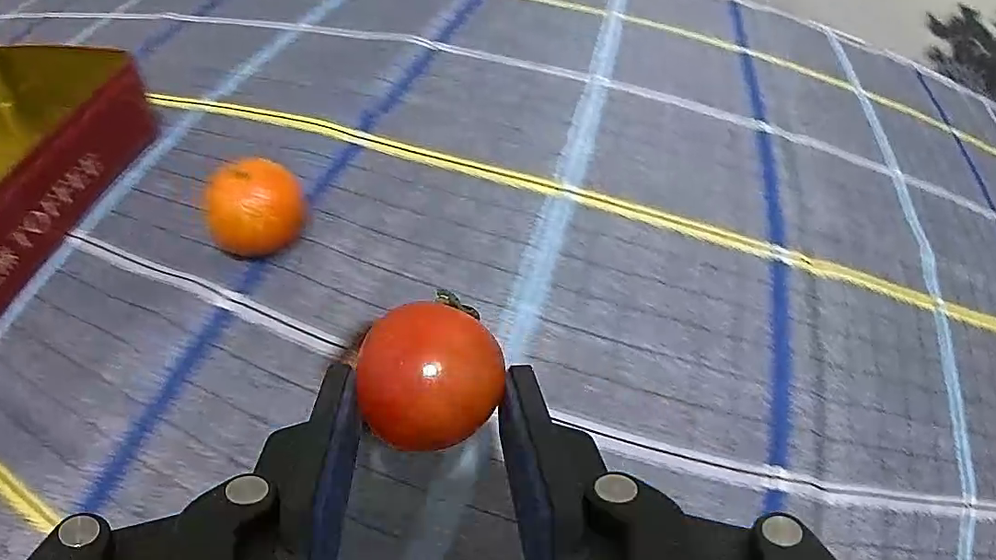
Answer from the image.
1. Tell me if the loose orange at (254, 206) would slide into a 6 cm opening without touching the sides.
Yep
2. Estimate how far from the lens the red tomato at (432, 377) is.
I'd say 10.4 cm.
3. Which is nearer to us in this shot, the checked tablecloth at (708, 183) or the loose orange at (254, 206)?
Should be the loose orange.
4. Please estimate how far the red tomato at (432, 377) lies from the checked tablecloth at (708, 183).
Around 21.2 cm.
